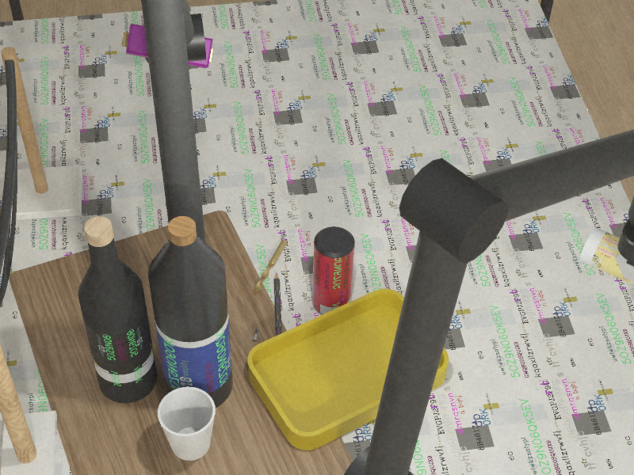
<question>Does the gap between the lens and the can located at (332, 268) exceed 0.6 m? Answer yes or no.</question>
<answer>yes</answer>
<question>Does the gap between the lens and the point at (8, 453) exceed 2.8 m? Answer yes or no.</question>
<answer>no</answer>
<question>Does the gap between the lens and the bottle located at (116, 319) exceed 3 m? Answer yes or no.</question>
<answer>no</answer>
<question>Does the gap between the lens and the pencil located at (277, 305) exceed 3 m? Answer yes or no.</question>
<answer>no</answer>
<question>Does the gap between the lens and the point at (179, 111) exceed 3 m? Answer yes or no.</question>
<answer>no</answer>
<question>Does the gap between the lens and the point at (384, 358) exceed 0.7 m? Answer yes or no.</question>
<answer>yes</answer>
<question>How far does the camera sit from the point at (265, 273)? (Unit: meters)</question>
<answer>~1.57 m</answer>
